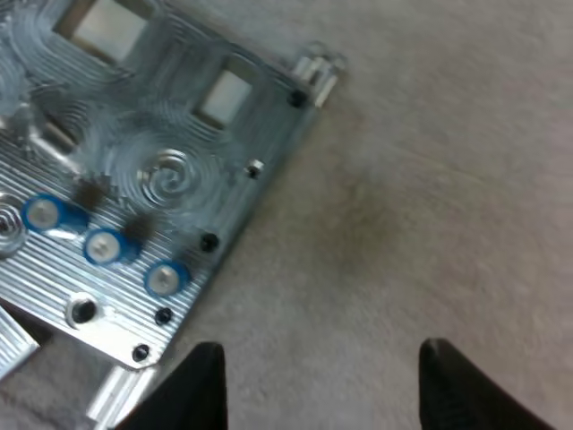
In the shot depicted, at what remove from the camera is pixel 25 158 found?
286 mm

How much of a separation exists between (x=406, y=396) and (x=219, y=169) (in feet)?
0.645

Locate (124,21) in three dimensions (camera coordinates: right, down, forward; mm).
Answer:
(-95, -114, 309)

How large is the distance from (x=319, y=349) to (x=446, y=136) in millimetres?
171

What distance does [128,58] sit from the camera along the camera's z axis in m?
0.298

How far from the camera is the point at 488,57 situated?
390 mm

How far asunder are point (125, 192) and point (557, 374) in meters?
0.311

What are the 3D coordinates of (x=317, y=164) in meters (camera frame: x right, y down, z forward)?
(0.016, -0.040, 0.367)

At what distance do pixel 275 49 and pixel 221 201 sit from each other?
0.420 feet

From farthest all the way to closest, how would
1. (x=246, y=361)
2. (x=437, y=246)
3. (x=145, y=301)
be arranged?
(x=437, y=246) > (x=246, y=361) > (x=145, y=301)

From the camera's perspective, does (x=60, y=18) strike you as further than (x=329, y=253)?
No

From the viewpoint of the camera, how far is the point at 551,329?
0.383m

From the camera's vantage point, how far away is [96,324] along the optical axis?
0.285m

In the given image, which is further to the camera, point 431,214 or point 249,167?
point 431,214

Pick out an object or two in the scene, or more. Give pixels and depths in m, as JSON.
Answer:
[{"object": "fixture", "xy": [178, 134], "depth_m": 0.298}, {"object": "cylinder tops", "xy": [105, 244], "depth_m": 0.245}]

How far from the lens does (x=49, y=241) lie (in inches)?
11.22

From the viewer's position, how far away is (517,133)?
0.390 metres

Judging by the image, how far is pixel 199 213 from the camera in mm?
297
